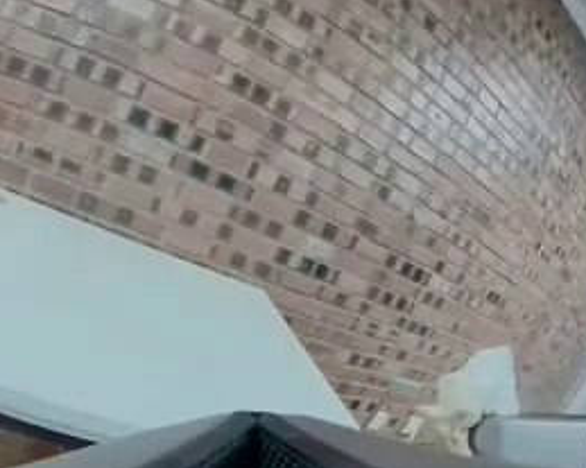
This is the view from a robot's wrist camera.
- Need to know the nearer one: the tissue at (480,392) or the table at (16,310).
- The tissue, I think.
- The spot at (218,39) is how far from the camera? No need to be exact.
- Maybe 760 millimetres.
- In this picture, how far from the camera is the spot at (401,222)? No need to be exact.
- 1089 millimetres or so.
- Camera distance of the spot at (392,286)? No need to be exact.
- Its depth is about 1138 millimetres.
